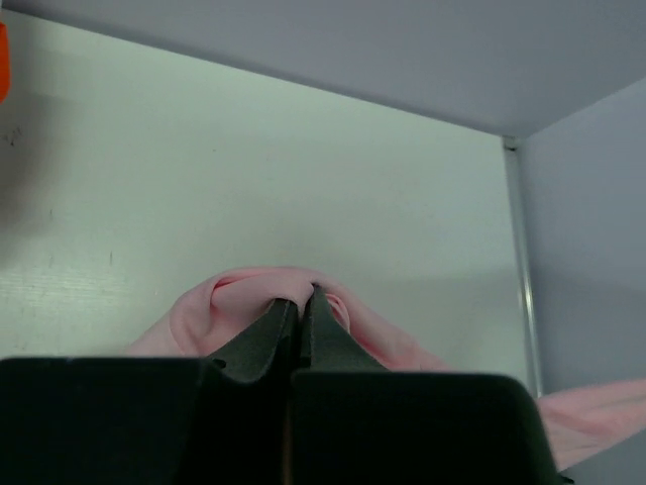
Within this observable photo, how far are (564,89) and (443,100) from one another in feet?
0.694

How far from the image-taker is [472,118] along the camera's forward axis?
0.800 metres

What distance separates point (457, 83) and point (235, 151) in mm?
402

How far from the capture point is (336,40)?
1.893 feet

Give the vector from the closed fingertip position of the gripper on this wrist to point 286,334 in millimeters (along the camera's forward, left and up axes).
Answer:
(-54, 3, -4)

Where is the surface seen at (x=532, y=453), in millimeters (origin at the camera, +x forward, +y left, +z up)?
(29, -16, -16)

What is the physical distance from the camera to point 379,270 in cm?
66.6

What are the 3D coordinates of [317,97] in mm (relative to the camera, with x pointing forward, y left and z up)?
(685, 7, 256)

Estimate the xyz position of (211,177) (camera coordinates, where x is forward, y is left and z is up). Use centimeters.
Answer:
(57.8, 16.1, 9.9)

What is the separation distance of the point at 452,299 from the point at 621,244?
31.1cm

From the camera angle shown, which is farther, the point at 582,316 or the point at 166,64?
the point at 582,316

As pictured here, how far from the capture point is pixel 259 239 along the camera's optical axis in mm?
590

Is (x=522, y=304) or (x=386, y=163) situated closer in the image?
(x=386, y=163)

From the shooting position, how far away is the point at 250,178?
60.3 centimetres

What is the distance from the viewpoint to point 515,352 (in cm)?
75.9

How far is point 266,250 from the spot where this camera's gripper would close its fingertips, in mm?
449

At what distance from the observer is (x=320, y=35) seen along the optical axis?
22.35 inches

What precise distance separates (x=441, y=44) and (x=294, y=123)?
25.5 centimetres

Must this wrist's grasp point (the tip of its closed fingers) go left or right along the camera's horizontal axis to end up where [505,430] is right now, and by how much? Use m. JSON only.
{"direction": "right", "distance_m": 0.020}

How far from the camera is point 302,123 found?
0.662m

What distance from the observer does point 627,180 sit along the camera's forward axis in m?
0.694

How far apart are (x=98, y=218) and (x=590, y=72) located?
0.795 m

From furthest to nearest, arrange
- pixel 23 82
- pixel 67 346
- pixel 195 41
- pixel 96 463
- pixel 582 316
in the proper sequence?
pixel 582 316 → pixel 195 41 → pixel 23 82 → pixel 67 346 → pixel 96 463

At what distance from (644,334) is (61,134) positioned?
0.937m

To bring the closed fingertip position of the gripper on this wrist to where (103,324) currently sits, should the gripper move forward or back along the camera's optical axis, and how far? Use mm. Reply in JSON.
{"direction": "forward", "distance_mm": 336}

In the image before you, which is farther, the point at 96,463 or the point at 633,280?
the point at 633,280

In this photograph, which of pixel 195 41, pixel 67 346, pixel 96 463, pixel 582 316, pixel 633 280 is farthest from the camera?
pixel 582 316
